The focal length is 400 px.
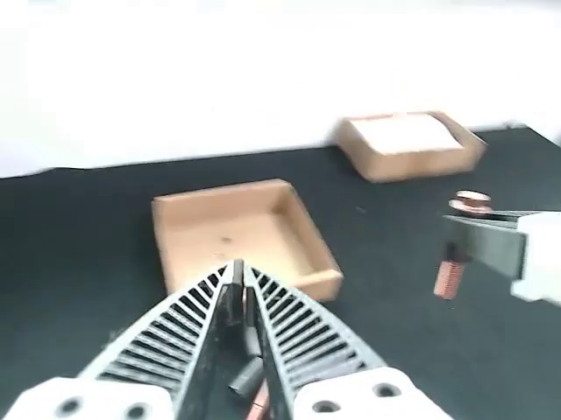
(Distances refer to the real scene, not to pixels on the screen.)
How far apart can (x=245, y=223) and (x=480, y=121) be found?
517 millimetres

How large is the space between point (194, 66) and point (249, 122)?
0.11m

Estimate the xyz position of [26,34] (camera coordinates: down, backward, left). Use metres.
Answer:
(-0.174, -0.408, 0.251)

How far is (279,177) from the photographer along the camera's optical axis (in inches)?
21.85

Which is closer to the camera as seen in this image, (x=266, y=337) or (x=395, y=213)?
(x=266, y=337)

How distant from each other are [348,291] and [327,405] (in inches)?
14.34

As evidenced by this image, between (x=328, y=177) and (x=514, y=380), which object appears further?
(x=328, y=177)

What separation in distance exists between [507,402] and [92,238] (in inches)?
17.05

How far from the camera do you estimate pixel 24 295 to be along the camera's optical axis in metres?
0.36

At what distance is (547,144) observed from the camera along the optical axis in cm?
76.8

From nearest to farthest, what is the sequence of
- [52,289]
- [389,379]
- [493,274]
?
[389,379]
[52,289]
[493,274]

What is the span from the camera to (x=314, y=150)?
62.5cm

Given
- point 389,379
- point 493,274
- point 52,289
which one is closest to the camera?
point 389,379

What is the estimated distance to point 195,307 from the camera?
0.339 feet

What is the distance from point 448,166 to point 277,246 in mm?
343

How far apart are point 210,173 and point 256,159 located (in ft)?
0.25

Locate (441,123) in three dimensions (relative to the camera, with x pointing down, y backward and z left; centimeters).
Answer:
(-13.3, -66.4, -28.1)

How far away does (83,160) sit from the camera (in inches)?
20.36

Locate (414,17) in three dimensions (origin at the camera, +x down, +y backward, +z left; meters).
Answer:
(-0.256, -0.548, -0.195)

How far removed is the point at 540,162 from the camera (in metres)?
0.71

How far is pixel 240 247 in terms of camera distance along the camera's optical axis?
442mm

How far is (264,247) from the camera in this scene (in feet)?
1.47

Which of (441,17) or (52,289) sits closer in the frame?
(52,289)
